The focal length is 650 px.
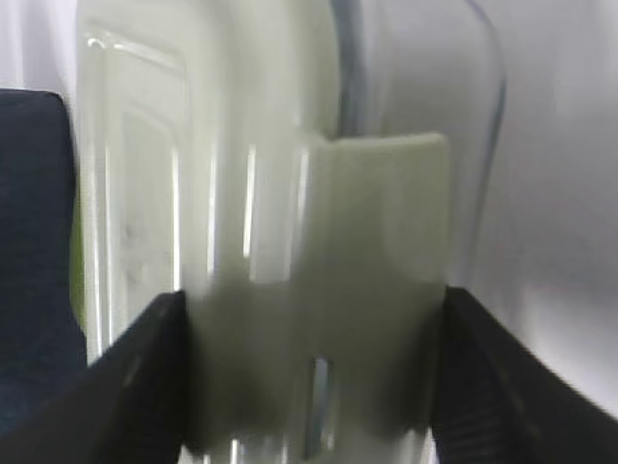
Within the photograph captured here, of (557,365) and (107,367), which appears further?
(557,365)

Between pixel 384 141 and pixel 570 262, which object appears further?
pixel 570 262

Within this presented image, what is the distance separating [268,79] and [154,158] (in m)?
0.040

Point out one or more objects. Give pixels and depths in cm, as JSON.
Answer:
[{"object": "lunch box", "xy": [261, 167], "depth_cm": 9.5}]

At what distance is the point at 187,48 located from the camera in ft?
0.344

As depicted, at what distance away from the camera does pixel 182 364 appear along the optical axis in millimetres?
106

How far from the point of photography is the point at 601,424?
7.7 centimetres

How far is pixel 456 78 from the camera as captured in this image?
146 millimetres

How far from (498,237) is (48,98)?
31.7 cm

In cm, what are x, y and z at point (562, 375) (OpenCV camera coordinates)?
(5.1, 2.9, 13.4)

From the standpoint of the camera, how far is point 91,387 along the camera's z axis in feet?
0.281

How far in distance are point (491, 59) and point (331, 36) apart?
6.0cm

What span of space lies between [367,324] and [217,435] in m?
0.033

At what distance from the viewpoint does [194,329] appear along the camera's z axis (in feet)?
0.362

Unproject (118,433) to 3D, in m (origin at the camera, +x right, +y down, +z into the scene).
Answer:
(-0.021, 0.023, 0.076)

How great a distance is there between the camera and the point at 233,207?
0.326 feet

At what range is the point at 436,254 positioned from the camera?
0.338ft
